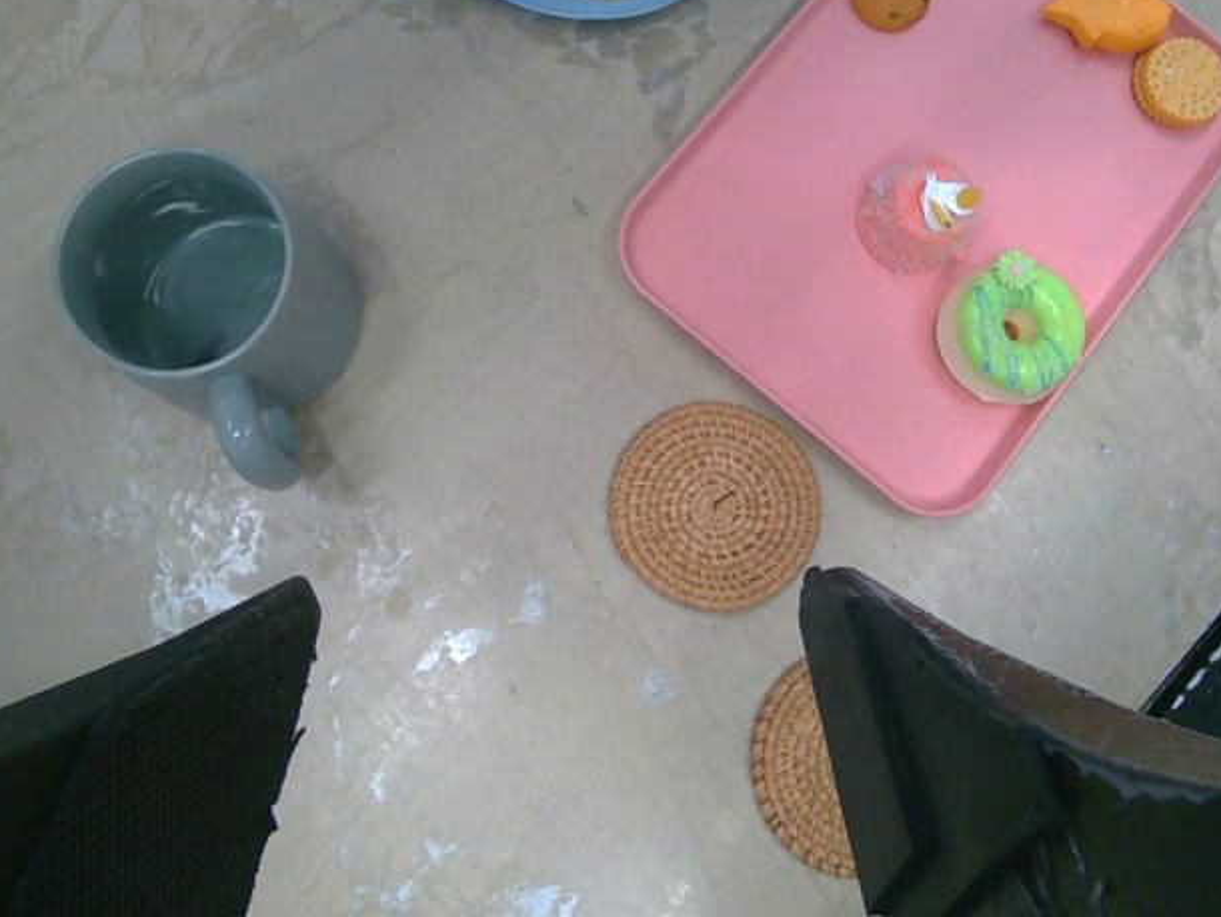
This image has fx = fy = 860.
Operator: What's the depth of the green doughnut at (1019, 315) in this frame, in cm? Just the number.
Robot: 40.4
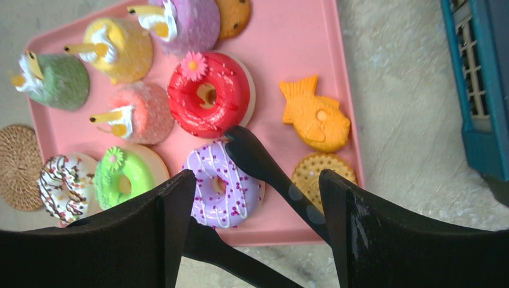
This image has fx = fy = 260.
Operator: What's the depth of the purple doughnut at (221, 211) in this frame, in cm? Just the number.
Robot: 19.3
